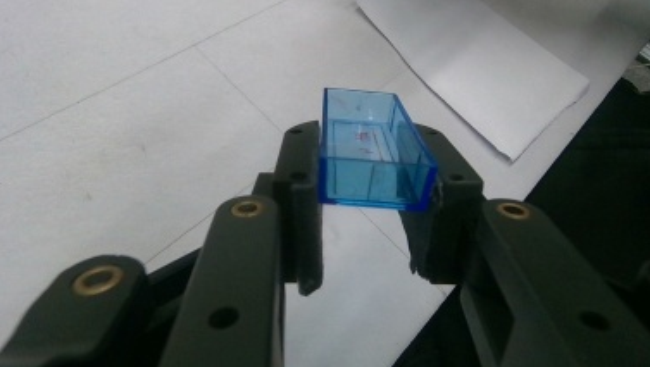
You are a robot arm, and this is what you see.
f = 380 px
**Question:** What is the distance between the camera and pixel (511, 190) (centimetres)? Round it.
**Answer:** Pixel (511, 190) lies at roughly 22 cm from the camera.

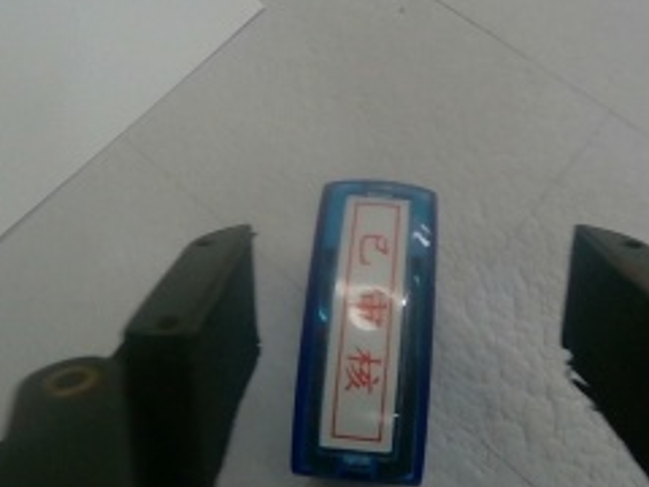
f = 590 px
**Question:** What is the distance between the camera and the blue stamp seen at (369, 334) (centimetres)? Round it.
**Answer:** The blue stamp seen at (369, 334) lies at roughly 8 cm from the camera.

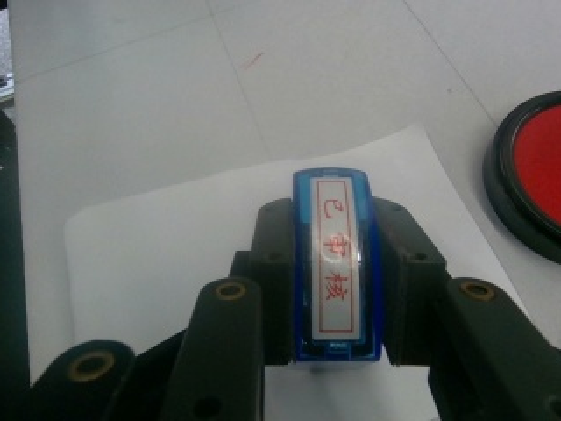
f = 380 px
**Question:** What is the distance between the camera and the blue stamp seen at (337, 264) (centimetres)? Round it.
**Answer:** The blue stamp seen at (337, 264) lies at roughly 8 cm from the camera.

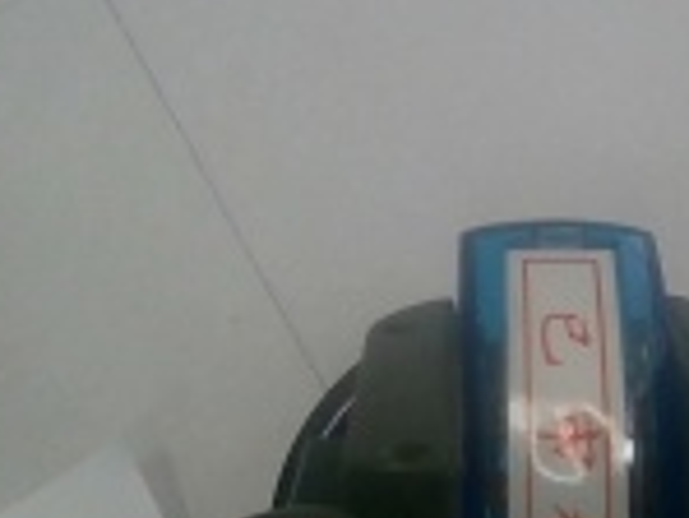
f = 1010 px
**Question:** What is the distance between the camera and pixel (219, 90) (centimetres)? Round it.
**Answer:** Pixel (219, 90) lies at roughly 20 cm from the camera.

